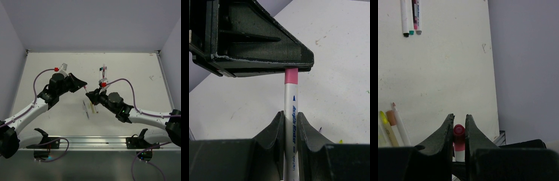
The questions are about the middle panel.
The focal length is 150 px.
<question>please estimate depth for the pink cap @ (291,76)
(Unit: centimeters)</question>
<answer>The pink cap @ (291,76) sits about 13.6 cm away.</answer>
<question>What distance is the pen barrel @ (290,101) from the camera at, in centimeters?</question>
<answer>The depth is 13.4 cm.</answer>
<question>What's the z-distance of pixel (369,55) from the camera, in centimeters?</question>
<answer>Approximately 36.3 cm.</answer>
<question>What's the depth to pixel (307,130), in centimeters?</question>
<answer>9.4 cm, roughly.</answer>
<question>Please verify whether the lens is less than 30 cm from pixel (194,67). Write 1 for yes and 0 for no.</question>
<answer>0</answer>
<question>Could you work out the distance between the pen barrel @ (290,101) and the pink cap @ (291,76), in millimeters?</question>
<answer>I'd say 24 mm.</answer>
